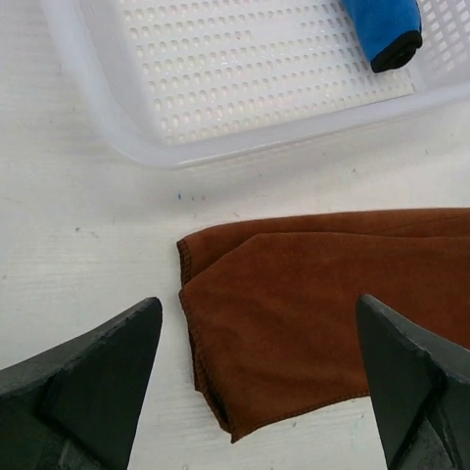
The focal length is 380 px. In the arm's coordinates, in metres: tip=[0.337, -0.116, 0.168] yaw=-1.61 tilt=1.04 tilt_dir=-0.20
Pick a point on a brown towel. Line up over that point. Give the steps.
Brown towel: pixel (272, 286)
Going straight down, the gripper lands at: (215, 303)
Gap right in the picture ~ 0.044 m
Gap up in the picture ~ 0.013 m
Picture right, in the arm's axes = (cos(yaw), sin(yaw)) = (cos(-1.61), sin(-1.61)) = (-0.039, -0.999)
Picture up, in the arm's axes = (-sin(yaw), cos(yaw)) = (0.999, -0.039)
Move = gap right * picture right + gap up * picture up = 0.044 * (-0.039, -0.999) + 0.013 * (0.999, -0.039) = (0.011, -0.044) m
New position = tip + move = (0.337, -0.116) + (0.011, -0.044) = (0.348, -0.160) m
Distance to move = sqrt(0.011**2 + (-0.044)**2) = 0.045 m
Already lined up (within 0.02 m)? 0.045 >= 0.02, so no
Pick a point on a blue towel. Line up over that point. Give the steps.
Blue towel: pixel (388, 24)
Going straight down, the gripper lands at: (215, 303)
Gap right in the picture ~ 0.137 m
Gap up in the picture ~ 0.237 m
Picture right, in the arm's axes = (cos(yaw), sin(yaw)) = (cos(-1.61), sin(-1.61)) = (-0.039, -0.999)
Picture up, in the arm's axes = (-sin(yaw), cos(yaw)) = (0.999, -0.039)
Move = gap right * picture right + gap up * picture up = 0.137 * (-0.039, -0.999) + 0.237 * (0.999, -0.039) = (0.231, -0.146) m
New position = tip + move = (0.337, -0.116) + (0.231, -0.146) = (0.568, -0.262) m
Distance to move = sqrt(0.231**2 + (-0.146)**2) = 0.273 m
Already lined up (within 0.02 m)? 0.273 >= 0.02, so no
